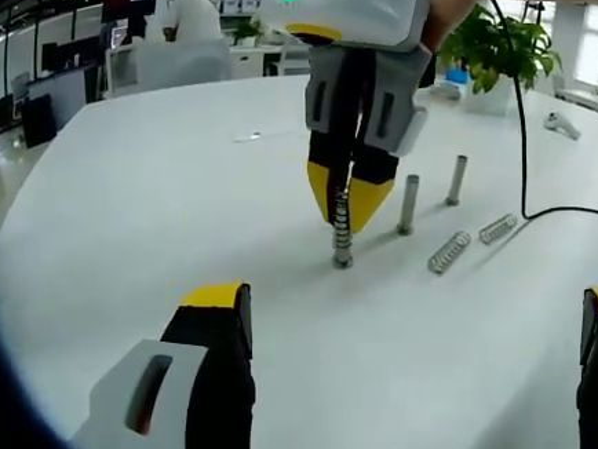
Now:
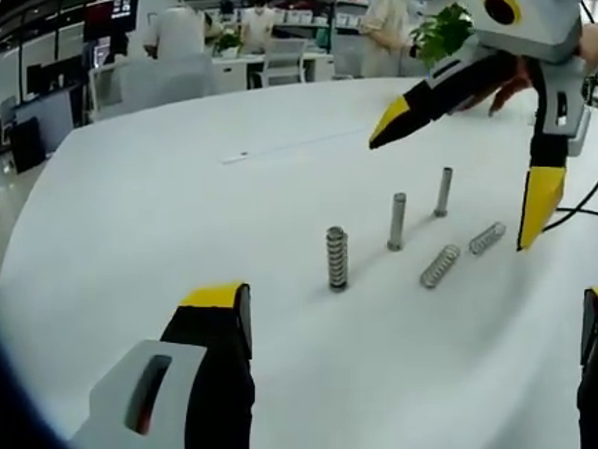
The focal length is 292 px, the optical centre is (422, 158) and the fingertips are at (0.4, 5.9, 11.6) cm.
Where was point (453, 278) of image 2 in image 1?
[462, 265]
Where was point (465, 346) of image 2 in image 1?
[470, 335]
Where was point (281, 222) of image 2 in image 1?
[290, 201]
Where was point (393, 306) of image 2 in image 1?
[399, 291]
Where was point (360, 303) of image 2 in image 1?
[366, 285]
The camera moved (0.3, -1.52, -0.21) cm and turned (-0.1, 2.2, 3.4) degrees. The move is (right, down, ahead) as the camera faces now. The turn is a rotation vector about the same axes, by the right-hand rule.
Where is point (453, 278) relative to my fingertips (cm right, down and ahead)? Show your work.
Match in image 1: (462, 265)
Lens distortion: too large to triangulate
Depth by eye ≈ 24.1 cm
Right of the camera ≈ 2.7 cm
Down from the camera ≈ 10.7 cm
From the fingertips = (right, down, depth) − fingertips = (2.7, 10.7, 24.1) − (0.4, 5.9, 11.6) = (2.3, 4.8, 12.5) cm
Would the fingertips close on that exact spot? no
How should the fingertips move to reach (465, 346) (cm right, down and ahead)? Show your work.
Match in image 1: (470, 335)
Lens distortion: too large to triangulate
Depth by eye ≈ 17.5 cm
Right of the camera ≈ 3.0 cm
Down from the camera ≈ 13.4 cm
From the fingertips = (right, down, depth) − fingertips = (3.0, 13.4, 17.5) − (0.4, 5.9, 11.6) = (2.6, 7.5, 5.9) cm
Would the fingertips close on that exact spot? no
